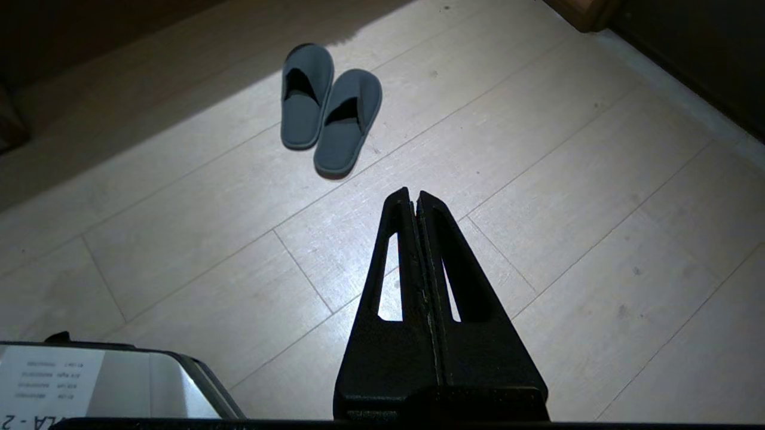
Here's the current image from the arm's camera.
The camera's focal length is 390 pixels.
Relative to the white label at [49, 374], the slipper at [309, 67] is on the right in the image.
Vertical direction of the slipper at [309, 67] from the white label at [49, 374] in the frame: up
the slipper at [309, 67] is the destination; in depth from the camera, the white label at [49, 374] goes farther
